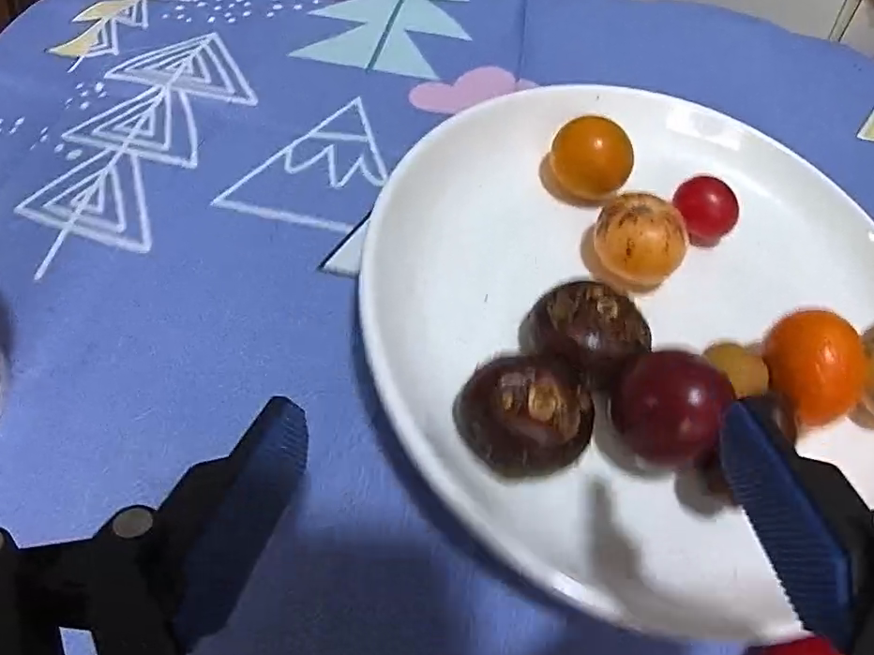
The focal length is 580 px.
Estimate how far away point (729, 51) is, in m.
0.43
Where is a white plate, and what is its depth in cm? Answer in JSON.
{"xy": [466, 237], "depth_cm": 22.9}
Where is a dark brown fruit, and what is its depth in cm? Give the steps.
Position in the image: (523, 414)
Opposite edges: (456, 416), (594, 416)
Size in the image = 594 − 456 = 138 px
Actual size ≈ 4.1 cm
Depth = focal length × actual size / size in the image = 580 × 4.1 / 138 = 17.2 cm
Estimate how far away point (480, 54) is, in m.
0.34
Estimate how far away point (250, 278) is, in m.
0.21
